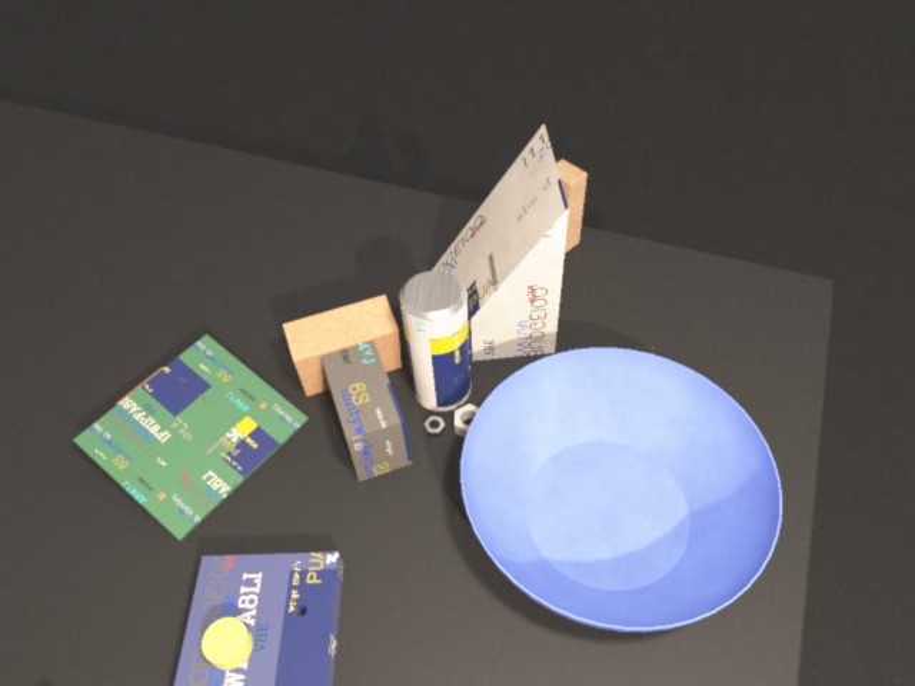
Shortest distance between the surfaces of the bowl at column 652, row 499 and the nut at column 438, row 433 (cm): 6.3
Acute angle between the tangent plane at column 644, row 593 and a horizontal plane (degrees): 39
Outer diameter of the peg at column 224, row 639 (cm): 3.1
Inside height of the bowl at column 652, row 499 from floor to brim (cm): 6.6
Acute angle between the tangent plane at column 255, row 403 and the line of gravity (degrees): 78
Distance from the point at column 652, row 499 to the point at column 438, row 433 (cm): 18.8
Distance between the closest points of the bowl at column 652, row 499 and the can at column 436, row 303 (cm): 4.4
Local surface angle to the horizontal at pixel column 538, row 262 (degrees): 90
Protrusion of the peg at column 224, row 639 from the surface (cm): 1.5
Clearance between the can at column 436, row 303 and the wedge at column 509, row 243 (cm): 0.5
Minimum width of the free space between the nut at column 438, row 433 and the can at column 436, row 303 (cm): 0.9
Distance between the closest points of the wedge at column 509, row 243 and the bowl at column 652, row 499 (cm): 5.6
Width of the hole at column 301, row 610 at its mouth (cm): 0.8
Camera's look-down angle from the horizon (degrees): 51
